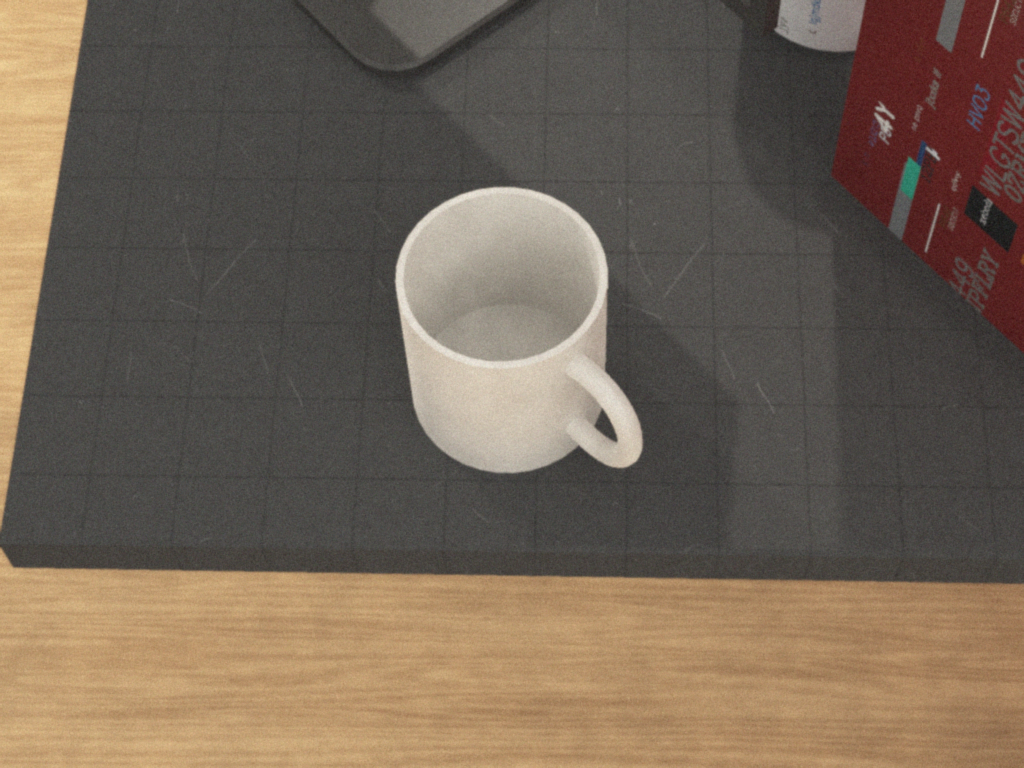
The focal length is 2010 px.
**Next, the distance between the spot at pixel [1013, 145] and the mug at [505, 308]. Give it in centimetres. No need to be exact. Format: JSON**
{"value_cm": 23}

**Looking at this photo, what's the depth of the spot at pixel [654, 621] (centimetres)? No need to be exact. Format: JSON**
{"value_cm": 149}

**I need to know which of the spot at pixel [905, 707] and the spot at pixel [530, 515] is farther from the camera. Format: JSON**
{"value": "spot at pixel [905, 707]"}

**What's the z-distance of the mug at [505, 308] from the camera (centimetres)? No need to be exact. Format: JSON**
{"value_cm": 89}

**camera to the spot at pixel [915, 91] longer than camera to the spot at pixel [834, 88]? Format: JSON**
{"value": false}

